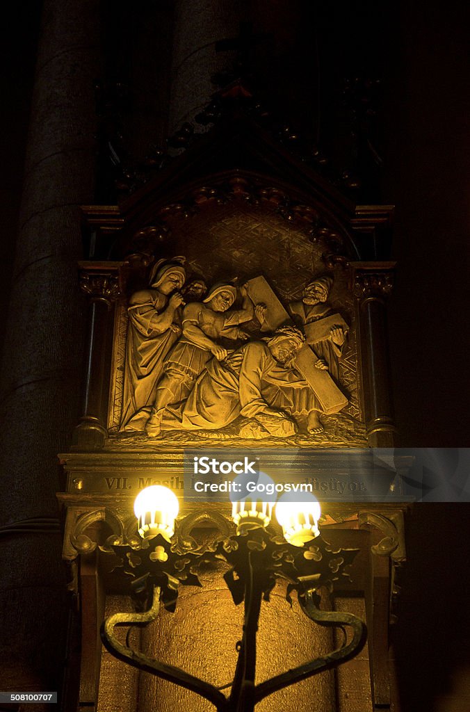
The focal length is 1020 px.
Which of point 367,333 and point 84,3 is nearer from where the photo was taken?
point 367,333

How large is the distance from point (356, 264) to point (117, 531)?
2339 millimetres

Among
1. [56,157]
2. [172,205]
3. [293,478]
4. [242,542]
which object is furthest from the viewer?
[56,157]

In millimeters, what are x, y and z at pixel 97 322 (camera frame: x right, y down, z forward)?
(-847, -208, 6301)

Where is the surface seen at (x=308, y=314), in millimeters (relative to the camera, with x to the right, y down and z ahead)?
(464, -262, 6465)

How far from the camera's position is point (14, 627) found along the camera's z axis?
6.75m

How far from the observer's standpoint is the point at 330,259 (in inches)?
259

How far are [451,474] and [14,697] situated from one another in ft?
11.9

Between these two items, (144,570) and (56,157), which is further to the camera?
(56,157)

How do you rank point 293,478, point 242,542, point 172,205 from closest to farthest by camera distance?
point 242,542
point 293,478
point 172,205

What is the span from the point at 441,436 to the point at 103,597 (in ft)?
11.2

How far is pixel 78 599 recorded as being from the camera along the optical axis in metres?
5.43

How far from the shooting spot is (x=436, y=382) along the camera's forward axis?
8406mm

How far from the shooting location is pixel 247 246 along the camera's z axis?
6.84m

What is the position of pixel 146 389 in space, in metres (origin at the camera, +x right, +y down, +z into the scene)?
(-0.54, 0.20, 6.16)

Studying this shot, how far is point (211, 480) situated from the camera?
18.0 ft

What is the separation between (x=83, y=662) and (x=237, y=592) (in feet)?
4.41

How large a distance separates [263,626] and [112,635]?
1.50m

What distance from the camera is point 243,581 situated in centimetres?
457

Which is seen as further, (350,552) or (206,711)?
(206,711)

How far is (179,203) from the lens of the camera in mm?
6793

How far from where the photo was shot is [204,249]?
22.3ft

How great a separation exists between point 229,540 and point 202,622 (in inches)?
45.8
